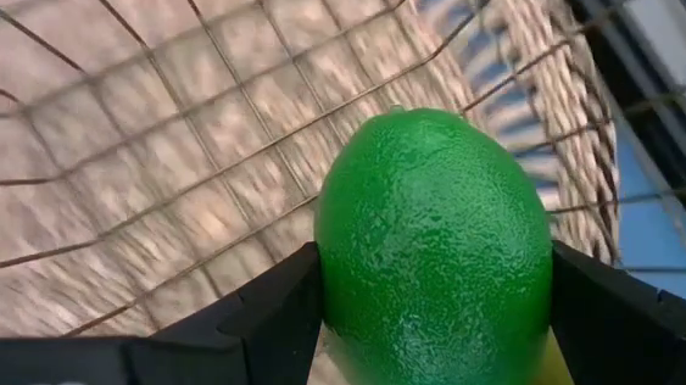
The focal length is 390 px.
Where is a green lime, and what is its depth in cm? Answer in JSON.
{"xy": [434, 247], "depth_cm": 8.1}
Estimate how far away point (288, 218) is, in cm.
16.8
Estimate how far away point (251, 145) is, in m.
0.168
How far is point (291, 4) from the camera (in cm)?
17.6
